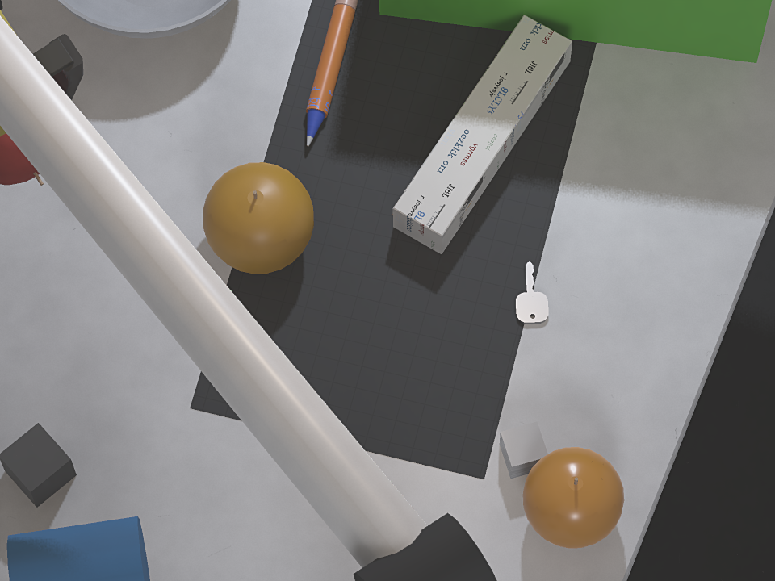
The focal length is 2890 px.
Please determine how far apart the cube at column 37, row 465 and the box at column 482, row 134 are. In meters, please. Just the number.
0.42
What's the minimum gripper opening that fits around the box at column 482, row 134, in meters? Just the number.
0.05
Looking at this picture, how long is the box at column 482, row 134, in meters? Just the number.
0.20
